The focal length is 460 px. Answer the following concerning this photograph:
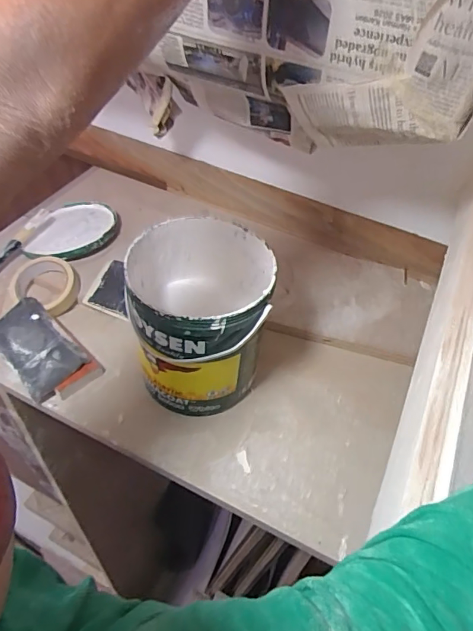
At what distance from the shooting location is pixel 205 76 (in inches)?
18.66

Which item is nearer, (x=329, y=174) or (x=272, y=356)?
(x=272, y=356)

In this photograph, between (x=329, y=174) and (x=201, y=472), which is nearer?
(x=201, y=472)

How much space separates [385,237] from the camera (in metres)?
0.780

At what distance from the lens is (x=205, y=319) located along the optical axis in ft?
1.511

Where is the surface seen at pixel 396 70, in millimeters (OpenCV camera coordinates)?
(132, -203, 380)

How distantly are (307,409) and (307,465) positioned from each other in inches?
3.20

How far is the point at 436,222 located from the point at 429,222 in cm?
1.1

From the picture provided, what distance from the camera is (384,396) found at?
63.6 cm

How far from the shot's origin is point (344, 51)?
15.21 inches

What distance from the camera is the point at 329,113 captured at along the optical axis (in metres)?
0.440

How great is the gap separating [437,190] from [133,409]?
0.549 metres

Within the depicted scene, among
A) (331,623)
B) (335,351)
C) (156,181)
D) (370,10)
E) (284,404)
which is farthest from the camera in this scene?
(156,181)

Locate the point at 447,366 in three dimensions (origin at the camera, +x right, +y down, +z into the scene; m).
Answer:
(0.176, 0.043, 0.382)

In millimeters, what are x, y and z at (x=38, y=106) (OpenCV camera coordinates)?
(-100, -106, 232)

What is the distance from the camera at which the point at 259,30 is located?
1.323 feet

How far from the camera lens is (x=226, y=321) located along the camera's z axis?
18.59 inches

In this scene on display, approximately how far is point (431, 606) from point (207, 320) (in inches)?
12.97

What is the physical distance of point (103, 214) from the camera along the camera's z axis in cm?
80.4

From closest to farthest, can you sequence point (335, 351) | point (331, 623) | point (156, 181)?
point (331, 623) < point (335, 351) < point (156, 181)

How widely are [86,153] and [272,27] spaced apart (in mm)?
600

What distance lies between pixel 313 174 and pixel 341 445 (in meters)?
0.440

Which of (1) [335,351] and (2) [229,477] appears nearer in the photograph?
(2) [229,477]
